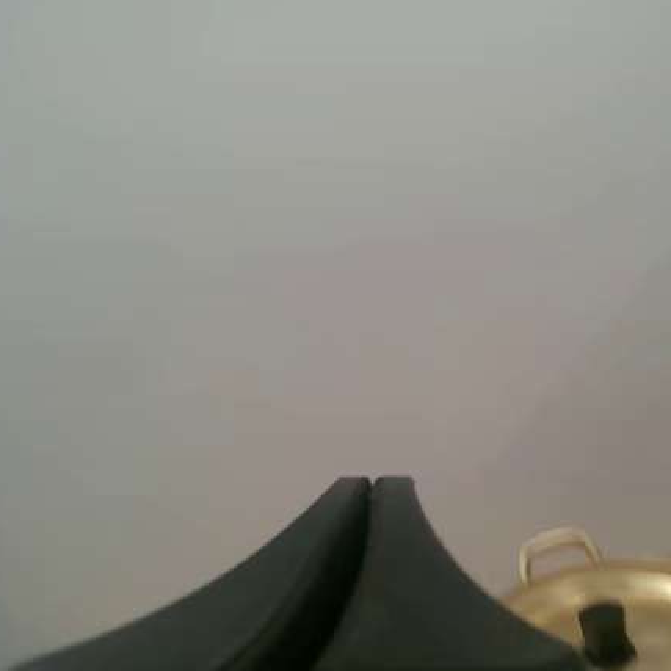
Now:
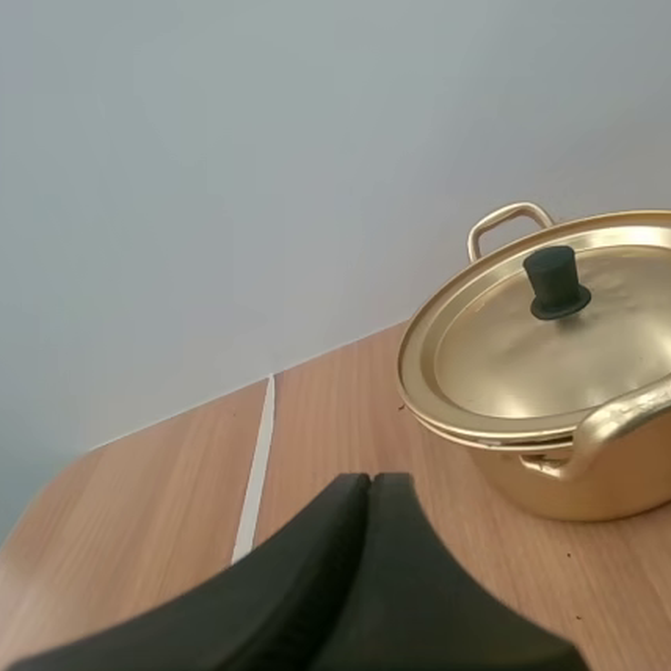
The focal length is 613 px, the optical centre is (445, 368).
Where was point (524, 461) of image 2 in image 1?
out of view
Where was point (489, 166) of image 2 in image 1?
[546, 484]
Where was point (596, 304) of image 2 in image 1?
[642, 667]
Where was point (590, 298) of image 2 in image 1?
[636, 657]
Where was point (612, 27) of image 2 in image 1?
[664, 390]
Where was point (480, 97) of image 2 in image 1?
[546, 427]
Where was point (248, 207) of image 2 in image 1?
[327, 483]
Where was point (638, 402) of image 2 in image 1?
out of view
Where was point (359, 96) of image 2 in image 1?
[444, 410]
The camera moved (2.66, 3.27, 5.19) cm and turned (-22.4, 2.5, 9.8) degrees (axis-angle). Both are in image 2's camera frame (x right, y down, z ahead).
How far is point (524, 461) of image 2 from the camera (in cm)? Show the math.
Match in image 1: out of view, so can't triangulate
Depth ≈ 23.8 cm
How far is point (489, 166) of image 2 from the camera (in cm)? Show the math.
Match in image 1: (546, 484)
Lens distortion: small
With the camera's turn undone = (546, 484) rotated by (22.4, -2.5, -9.8) degrees = (517, 226)
Shift in y = 226 − 166 = 60 px
Pixels from centre = 226 − 368 = -142 px
Depth = (focal length × move down − pixels from centre × move ahead) / shift = (613 × 3.27 − (-142) × 5.19) / 60 = (2004.51 − (-736.98)) / 60 = 2741.49 / 60 = 45.7 cm
